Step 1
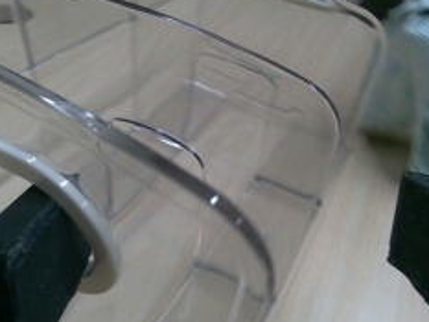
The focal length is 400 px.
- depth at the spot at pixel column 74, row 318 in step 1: 0.19 meters
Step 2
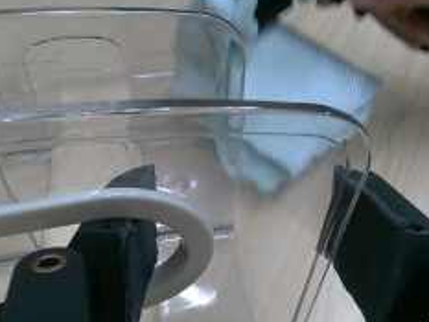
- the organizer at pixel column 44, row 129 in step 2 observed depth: 0.07 meters
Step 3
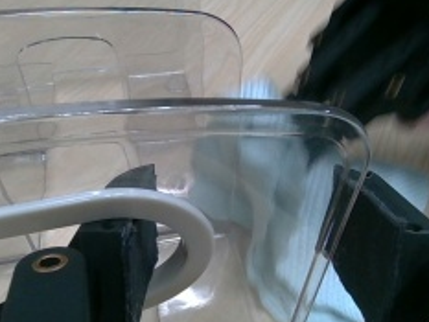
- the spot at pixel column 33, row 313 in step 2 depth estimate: 0.06 meters
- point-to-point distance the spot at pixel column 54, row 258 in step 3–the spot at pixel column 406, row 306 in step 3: 0.07 meters
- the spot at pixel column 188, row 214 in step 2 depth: 0.08 meters
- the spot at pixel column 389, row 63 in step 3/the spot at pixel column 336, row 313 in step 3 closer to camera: the spot at pixel column 389, row 63 in step 3
